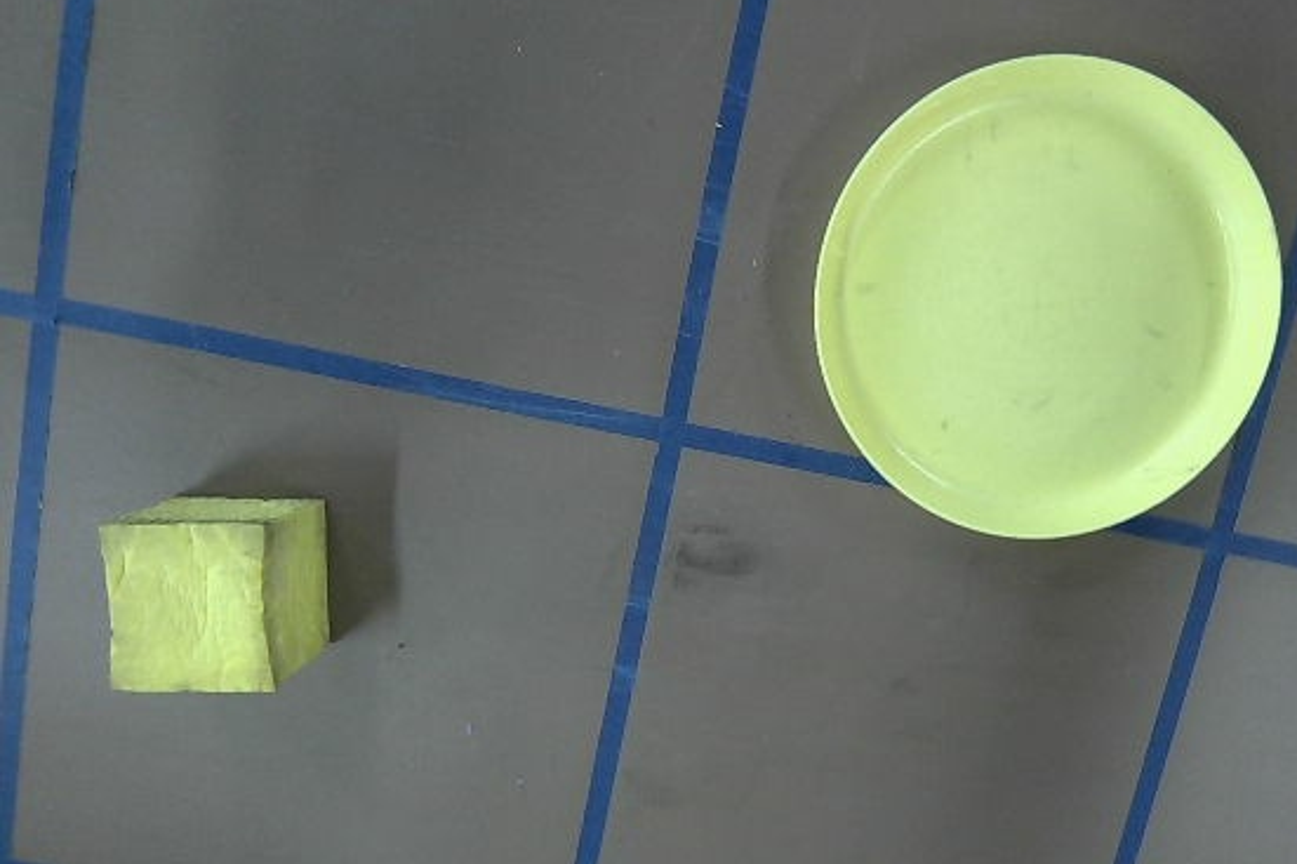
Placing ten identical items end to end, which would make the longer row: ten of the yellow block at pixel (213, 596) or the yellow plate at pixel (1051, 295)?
The yellow plate.

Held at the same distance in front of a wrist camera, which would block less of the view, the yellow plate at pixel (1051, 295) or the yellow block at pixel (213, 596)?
The yellow block.

